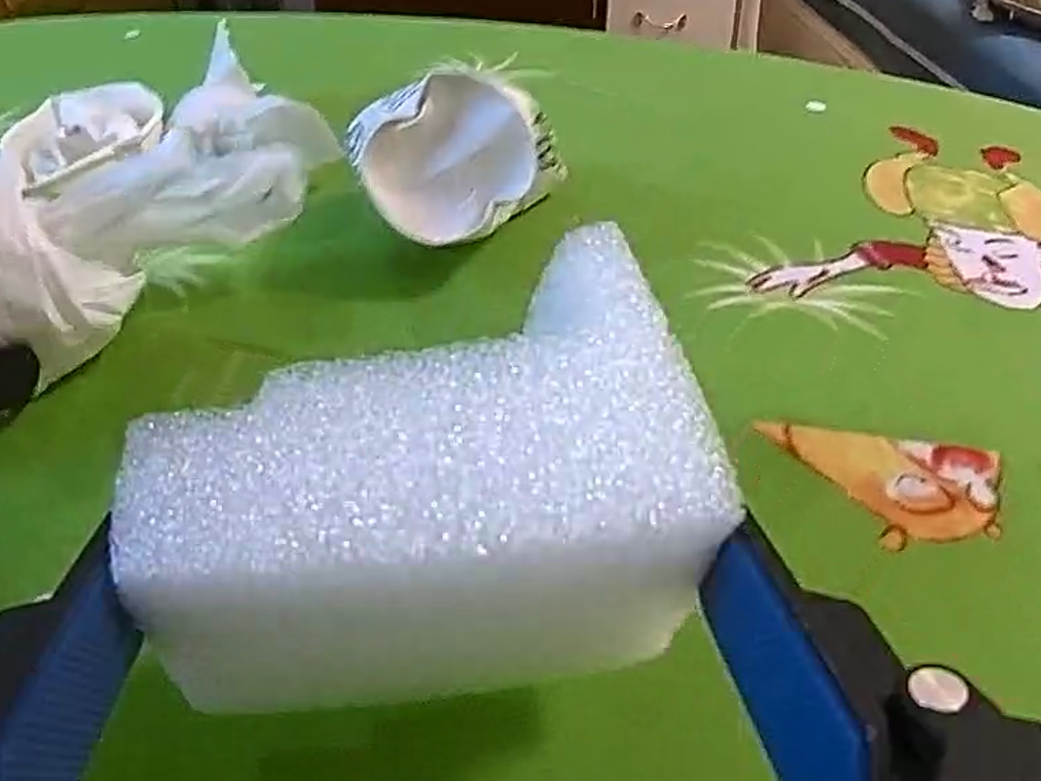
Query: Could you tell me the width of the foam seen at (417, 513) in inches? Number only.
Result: 2.1
